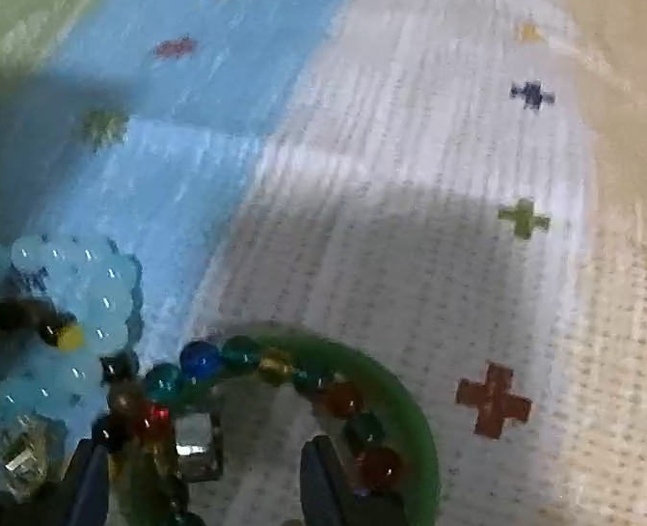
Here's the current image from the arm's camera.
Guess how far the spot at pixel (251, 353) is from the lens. 5.7 inches
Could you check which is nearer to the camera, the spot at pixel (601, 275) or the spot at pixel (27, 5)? The spot at pixel (601, 275)
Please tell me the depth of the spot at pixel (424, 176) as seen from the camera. 7.3 inches
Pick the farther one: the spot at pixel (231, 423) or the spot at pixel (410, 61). The spot at pixel (410, 61)
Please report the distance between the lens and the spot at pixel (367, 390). 5.6 inches
